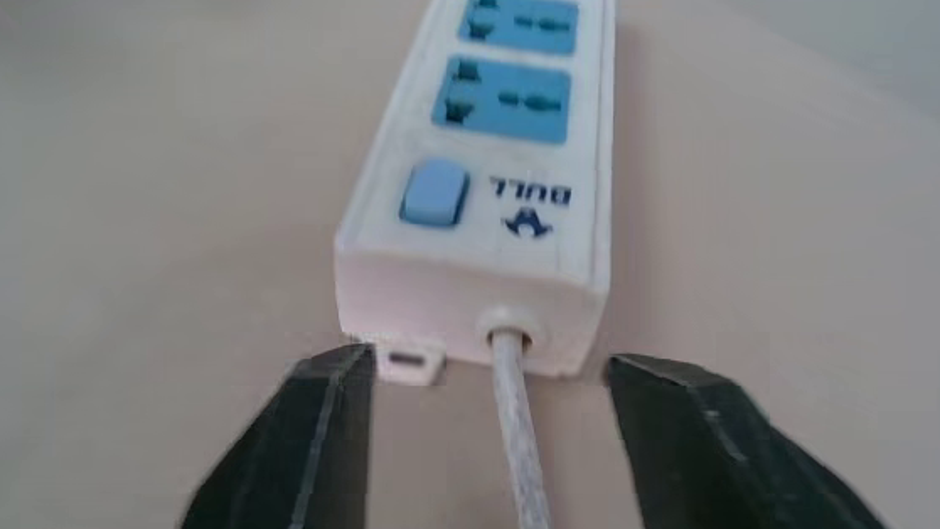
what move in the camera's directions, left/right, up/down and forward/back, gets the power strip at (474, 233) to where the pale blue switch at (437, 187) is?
left 8 mm, up 11 mm, forward 3 mm
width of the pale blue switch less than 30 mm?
yes
